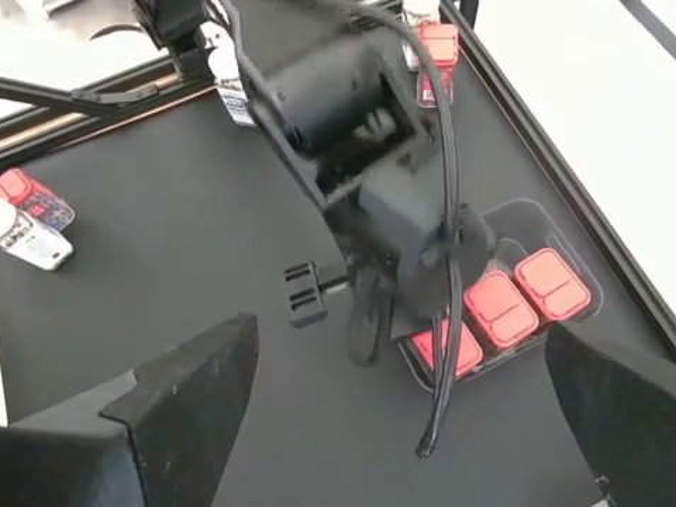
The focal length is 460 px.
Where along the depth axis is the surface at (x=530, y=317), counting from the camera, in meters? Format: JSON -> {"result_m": 0.410}
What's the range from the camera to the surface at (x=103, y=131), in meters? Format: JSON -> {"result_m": 0.680}
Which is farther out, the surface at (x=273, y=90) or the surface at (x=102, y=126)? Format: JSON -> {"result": "surface at (x=102, y=126)"}
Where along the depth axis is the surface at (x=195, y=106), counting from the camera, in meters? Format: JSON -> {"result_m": 0.676}
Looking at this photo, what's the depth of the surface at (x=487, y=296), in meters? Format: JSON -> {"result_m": 0.425}
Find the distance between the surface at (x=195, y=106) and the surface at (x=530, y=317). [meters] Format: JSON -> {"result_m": 0.541}
